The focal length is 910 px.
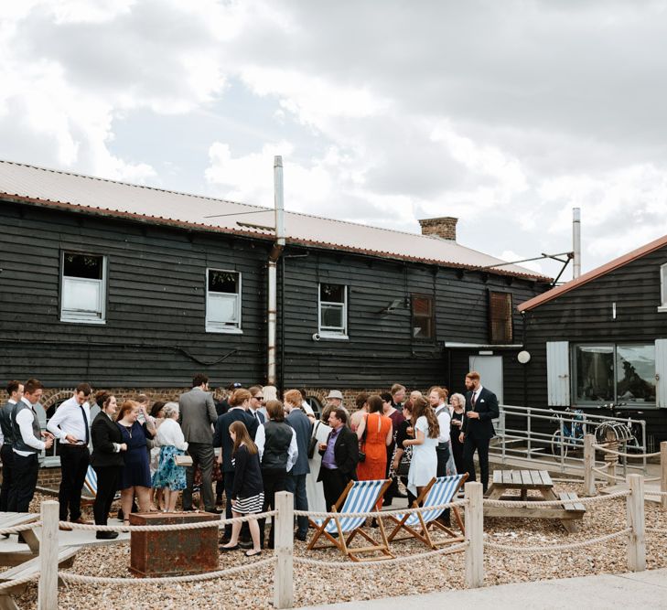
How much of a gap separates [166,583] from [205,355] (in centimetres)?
1073

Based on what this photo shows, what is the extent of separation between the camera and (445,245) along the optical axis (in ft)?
97.1

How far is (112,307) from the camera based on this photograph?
57.8 ft

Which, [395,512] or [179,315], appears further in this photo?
[179,315]

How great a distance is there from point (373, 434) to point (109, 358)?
776 centimetres

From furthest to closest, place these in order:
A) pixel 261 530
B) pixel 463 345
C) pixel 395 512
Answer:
pixel 463 345 > pixel 261 530 > pixel 395 512

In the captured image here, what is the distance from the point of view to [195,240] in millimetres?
19109

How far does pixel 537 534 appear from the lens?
38.4ft

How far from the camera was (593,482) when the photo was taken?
14.8 m

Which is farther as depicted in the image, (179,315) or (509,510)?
(179,315)

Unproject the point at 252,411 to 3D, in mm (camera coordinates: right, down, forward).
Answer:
(-954, 1243, 10633)

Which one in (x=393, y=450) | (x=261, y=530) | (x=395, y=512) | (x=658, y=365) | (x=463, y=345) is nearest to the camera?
(x=395, y=512)

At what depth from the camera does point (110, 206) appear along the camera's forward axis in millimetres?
17938

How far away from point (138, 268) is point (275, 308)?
3490 mm

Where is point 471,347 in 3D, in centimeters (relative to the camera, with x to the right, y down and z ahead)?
(363, 113, 2384)

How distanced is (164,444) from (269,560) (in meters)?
4.44

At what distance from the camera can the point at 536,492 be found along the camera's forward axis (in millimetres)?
15586

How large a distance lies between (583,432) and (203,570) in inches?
504

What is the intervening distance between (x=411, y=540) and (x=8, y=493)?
4.79m

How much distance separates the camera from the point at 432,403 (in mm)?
11703

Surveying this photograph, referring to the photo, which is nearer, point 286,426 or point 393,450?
point 286,426

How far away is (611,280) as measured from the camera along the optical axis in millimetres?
20812

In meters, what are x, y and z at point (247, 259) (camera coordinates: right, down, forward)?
(-1.90, -1.01, 20.11)
